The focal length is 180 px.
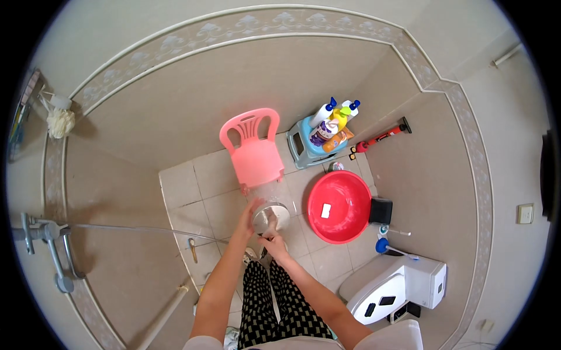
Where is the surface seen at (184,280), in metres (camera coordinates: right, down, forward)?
(-0.686, 0.739, 0.979)

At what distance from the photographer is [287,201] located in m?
1.308

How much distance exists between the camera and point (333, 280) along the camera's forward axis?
49.63 inches

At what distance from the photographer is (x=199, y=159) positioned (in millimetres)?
1258

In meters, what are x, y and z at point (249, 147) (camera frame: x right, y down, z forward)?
(-0.187, -0.163, 1.031)

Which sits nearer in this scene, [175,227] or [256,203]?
[256,203]

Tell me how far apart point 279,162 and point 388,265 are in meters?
1.131

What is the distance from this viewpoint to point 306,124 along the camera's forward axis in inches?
41.41

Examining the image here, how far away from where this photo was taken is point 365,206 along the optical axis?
1323 millimetres

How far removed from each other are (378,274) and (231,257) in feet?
4.005

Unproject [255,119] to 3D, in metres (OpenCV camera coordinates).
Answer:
(-0.124, -0.269, 0.828)

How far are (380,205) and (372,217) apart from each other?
0.362 feet

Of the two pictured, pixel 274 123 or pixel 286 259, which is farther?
pixel 274 123

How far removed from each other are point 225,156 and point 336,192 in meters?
0.897

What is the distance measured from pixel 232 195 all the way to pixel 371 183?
1142 mm

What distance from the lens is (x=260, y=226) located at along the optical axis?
630mm

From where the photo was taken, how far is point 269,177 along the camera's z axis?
1.057m

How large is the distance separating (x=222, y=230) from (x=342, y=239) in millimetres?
905

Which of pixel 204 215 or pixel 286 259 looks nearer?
pixel 286 259

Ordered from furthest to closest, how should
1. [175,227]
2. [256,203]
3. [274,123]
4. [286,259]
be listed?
1. [175,227]
2. [274,123]
3. [256,203]
4. [286,259]

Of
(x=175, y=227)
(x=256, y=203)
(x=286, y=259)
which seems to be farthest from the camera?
(x=175, y=227)

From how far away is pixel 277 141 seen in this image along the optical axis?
4.573 feet

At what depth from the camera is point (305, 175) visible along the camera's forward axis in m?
1.394
